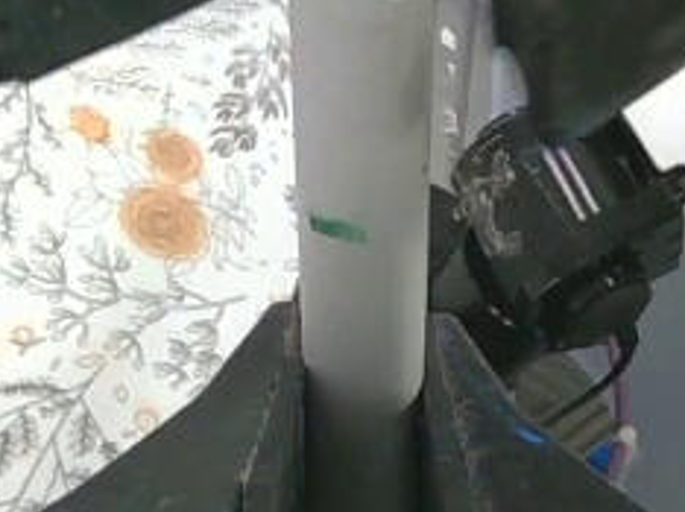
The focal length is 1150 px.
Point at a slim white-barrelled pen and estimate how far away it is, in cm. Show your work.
Pixel: (355, 215)
Endpoints: (294, 103), (431, 103)
Span in the image = 431 − 294 = 137 px
Physical span ≈ 1.2 cm
Distance from the camera = focal length × physical span ÷ span in the image = 1150 × 1.2 ÷ 137 = 10.1 cm
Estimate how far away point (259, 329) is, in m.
0.133
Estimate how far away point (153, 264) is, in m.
0.470
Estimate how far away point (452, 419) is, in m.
0.102
